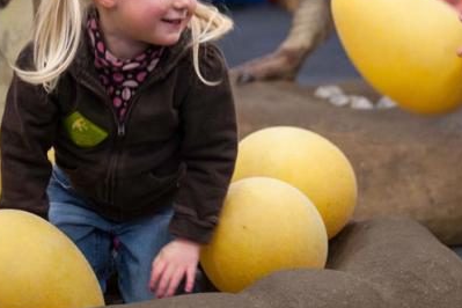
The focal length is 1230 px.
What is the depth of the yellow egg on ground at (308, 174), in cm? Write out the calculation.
Endpoints: (242, 139), (356, 205)
True size ≈ 22.5 cm
Size in the image = √((356 - 242)² + (205 - 139)²) = 132 px
Depth = focal length × true size / size in the image = 1230 × 22.5 / 132 = 209.7 cm
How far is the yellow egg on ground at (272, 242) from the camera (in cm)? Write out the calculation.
Endpoints: (203, 250), (328, 250)
True size ≈ 18.9 cm
Size in the image = 328 - 203 = 125 px
Depth = focal length × true size / size in the image = 1230 × 18.9 / 125 = 186.0 cm
